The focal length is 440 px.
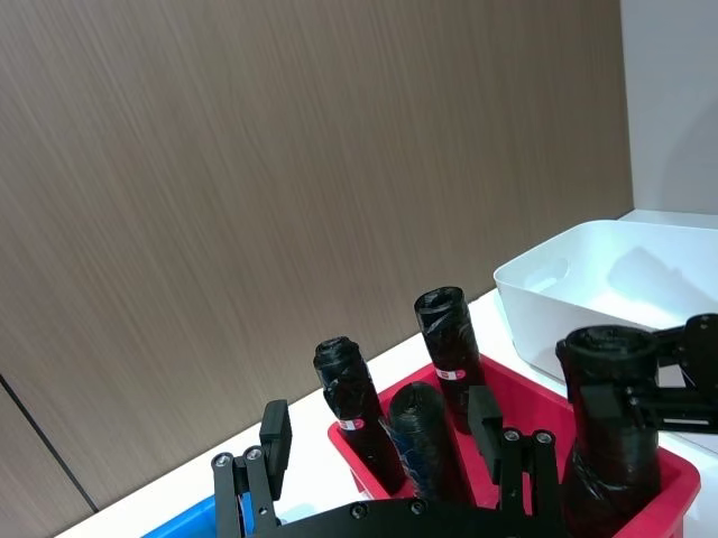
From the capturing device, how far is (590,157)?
2.578ft

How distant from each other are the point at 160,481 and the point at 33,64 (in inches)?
18.44

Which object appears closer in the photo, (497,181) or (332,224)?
(332,224)

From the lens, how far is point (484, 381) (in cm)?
42.7

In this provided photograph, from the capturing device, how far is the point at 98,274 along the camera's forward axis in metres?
0.465

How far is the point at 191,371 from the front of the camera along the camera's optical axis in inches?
20.79

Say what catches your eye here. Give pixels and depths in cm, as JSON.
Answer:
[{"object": "white box", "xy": [561, 281], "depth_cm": 57.2}, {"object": "red bin", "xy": [673, 476], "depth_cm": 27.5}]

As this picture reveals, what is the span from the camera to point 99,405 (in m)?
0.487

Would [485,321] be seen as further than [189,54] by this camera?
Yes

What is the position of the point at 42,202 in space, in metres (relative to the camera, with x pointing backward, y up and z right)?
(-0.431, 0.060, -0.314)

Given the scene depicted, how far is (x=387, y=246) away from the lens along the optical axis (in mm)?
625

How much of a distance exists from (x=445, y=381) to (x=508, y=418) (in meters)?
0.081

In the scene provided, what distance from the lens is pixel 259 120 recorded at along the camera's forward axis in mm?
514

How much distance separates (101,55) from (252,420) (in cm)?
45.2

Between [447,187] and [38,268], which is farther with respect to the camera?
[447,187]

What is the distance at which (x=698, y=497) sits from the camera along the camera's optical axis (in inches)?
13.11

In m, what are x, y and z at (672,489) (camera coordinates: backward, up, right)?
(-0.264, -0.136, 0.187)

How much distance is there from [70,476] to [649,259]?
72.1 cm
